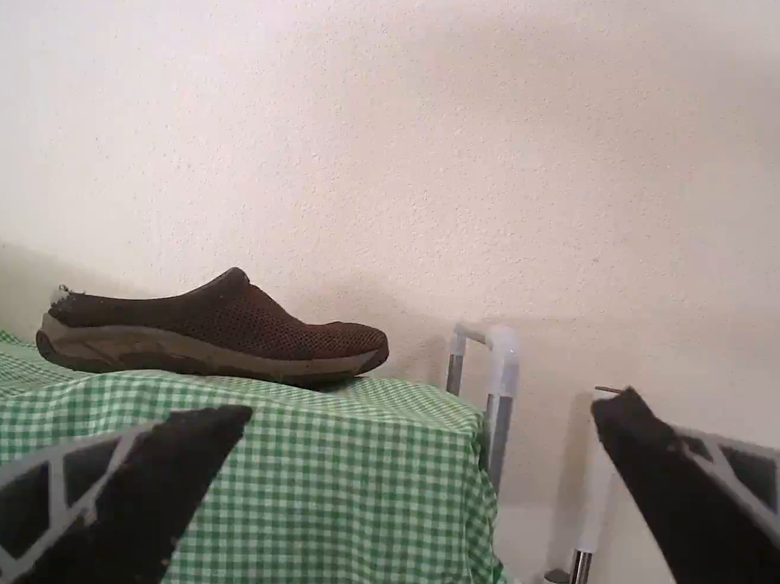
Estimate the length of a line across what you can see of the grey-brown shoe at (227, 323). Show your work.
Real span ≈ 25.0 cm
Edges: (47, 312), (383, 334)
Span in the image = √((383 - 47)² + (334 - 312)²) = 337 px
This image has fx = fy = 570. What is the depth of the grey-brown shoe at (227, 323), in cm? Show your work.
Depth = focal length · real span / span in the image = 570 · 25.0 / 337 = 42.3 cm
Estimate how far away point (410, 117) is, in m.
0.619
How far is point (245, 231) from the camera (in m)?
0.604
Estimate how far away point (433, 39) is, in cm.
63.1
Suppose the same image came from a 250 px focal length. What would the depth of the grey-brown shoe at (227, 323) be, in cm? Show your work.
Depth = focal length · real span / span in the image = 250 · 25.0 / 337 = 18.5 cm
